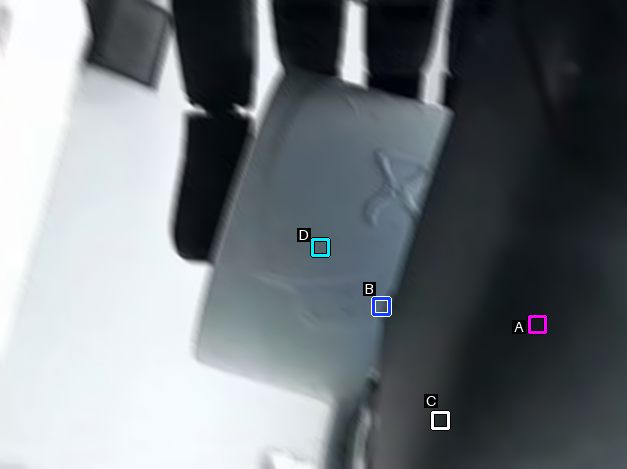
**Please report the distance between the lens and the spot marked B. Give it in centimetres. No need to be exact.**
10

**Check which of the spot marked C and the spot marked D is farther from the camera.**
spot marked D

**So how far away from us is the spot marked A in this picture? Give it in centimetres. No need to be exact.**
5

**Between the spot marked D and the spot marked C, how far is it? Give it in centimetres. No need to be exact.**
4

